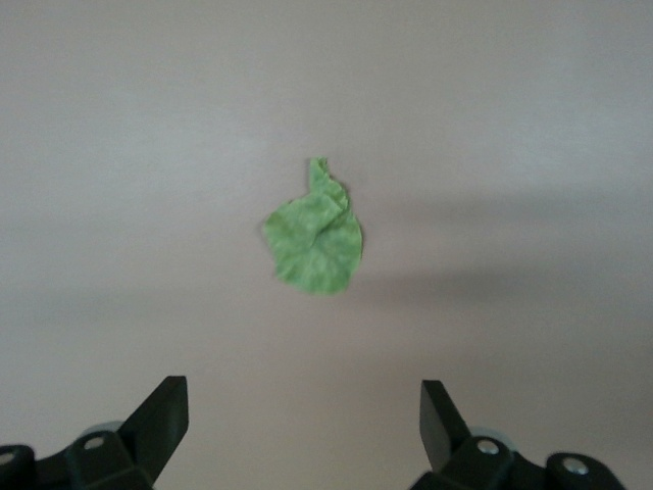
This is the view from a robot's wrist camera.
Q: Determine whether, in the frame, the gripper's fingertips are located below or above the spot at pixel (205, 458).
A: above
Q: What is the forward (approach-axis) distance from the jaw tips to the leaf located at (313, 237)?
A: 26.1 cm
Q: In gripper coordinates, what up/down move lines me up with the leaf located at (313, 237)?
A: up: 5.2 cm
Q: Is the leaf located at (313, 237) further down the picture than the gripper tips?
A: no
